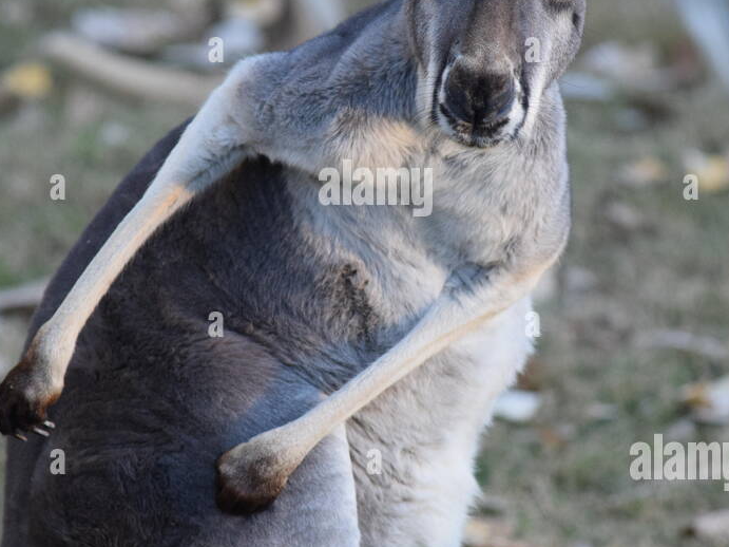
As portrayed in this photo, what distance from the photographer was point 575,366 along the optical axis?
370 cm

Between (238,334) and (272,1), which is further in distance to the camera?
(272,1)

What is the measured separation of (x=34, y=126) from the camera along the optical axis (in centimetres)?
474

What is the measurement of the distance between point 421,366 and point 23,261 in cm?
203

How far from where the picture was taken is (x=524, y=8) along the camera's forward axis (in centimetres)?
201

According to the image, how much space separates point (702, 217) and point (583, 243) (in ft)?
1.20

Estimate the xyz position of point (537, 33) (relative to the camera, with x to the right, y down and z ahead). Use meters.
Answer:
(0.22, -0.31, 2.02)

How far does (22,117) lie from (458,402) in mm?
2836

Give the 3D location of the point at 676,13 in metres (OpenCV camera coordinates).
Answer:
(1.10, -0.91, 5.49)

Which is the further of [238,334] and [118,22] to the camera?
[118,22]

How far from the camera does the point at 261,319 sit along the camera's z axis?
2.23m

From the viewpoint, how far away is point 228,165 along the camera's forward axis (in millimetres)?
2258

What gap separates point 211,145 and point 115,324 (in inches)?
11.3

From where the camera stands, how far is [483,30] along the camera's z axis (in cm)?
197

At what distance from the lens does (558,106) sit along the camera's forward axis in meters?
2.31

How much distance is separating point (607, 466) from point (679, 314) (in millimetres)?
682

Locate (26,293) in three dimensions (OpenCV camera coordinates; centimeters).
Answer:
(-83, 5, 386)

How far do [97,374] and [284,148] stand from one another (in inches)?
16.1

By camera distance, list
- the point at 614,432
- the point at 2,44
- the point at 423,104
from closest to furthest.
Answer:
the point at 423,104 < the point at 614,432 < the point at 2,44

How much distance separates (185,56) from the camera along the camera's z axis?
5.19 m

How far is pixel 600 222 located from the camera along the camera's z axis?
4.30 m

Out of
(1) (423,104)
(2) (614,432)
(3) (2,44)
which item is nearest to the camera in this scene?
(1) (423,104)

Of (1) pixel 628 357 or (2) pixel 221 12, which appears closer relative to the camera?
(1) pixel 628 357
